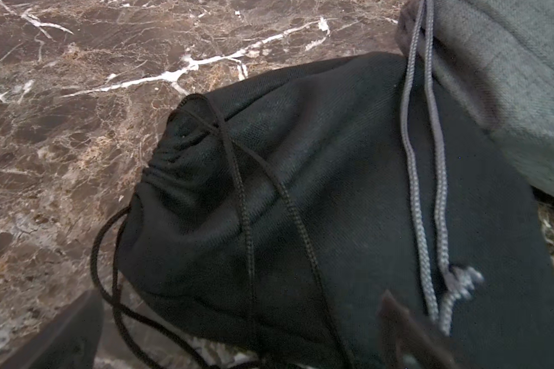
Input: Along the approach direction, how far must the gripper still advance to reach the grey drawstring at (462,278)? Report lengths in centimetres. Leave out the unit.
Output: 1.4
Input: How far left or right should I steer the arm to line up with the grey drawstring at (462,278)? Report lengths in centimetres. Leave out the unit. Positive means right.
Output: 8.8
